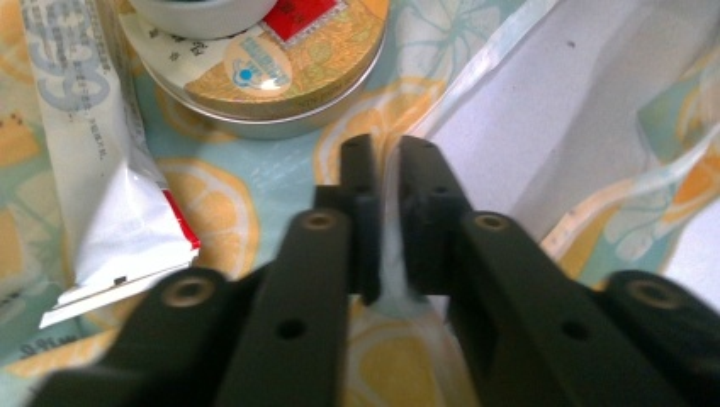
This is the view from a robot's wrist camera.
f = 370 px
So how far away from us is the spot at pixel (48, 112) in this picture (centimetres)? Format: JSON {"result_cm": 8.9}
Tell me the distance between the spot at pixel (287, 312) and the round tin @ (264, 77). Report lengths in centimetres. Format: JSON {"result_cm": 6.5}
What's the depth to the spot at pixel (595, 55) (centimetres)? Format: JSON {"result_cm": 12.7}
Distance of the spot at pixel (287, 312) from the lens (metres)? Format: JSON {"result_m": 0.043}
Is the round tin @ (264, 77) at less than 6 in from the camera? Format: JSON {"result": true}
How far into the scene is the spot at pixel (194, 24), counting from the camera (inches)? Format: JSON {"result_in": 3.4}
